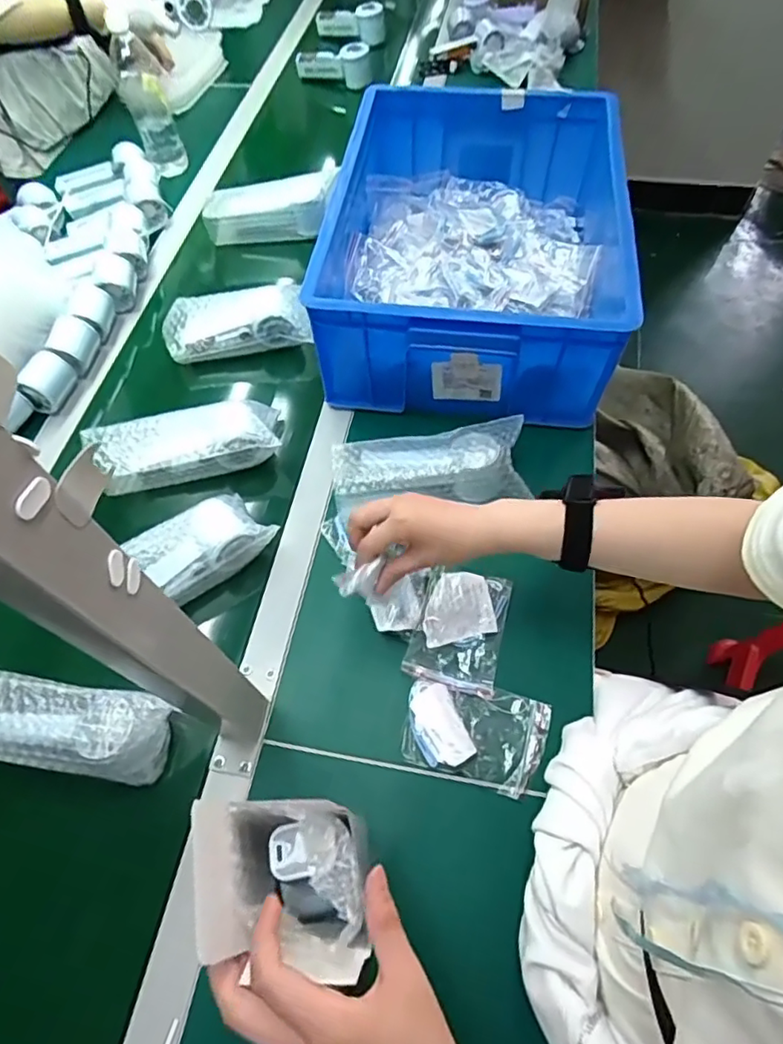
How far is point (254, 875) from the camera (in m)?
0.295
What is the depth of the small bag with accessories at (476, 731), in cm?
52.3
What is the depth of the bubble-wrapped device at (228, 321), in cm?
77.1
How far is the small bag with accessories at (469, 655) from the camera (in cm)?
57.1
